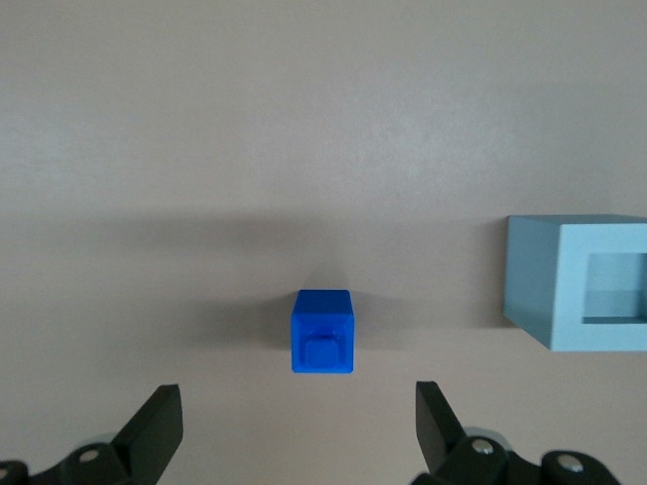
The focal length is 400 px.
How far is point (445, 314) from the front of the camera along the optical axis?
1.151ft

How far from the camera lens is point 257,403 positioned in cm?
36.3

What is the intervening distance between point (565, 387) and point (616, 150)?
0.708 ft

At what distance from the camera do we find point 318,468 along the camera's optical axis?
0.371m

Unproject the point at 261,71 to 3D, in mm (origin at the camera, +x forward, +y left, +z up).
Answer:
(324, 51, 140)

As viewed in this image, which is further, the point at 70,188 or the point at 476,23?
the point at 70,188

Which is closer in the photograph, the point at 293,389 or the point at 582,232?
the point at 582,232

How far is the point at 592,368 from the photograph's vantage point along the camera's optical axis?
14.02 inches

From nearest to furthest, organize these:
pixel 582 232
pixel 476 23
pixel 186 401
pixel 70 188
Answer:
pixel 582 232, pixel 476 23, pixel 70 188, pixel 186 401

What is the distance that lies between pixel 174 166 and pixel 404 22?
22.4cm

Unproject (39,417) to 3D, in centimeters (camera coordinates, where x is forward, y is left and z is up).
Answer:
(36.7, 26.5, -16.4)

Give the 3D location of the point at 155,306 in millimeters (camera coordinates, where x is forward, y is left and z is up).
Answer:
(352, 149, -57)

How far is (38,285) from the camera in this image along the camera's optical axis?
351 millimetres

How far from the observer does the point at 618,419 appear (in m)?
0.362

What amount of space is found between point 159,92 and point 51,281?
191mm

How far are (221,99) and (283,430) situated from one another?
30.0 cm

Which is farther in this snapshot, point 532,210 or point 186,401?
point 186,401

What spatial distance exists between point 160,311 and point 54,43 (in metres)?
0.238

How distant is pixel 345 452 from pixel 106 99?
0.378m

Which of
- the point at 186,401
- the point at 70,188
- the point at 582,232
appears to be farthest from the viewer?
the point at 186,401

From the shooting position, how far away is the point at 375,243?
0.343 m

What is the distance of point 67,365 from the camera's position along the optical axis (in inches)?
14.19

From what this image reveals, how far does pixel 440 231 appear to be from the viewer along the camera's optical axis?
341 millimetres
